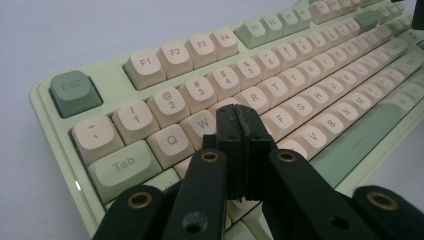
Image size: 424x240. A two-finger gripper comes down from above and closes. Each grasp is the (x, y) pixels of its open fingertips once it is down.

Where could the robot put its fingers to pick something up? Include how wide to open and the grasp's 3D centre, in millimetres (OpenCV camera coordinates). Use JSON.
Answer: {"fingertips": [[31, 114], [113, 78]], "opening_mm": 40, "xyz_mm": [-67, -12, 107]}

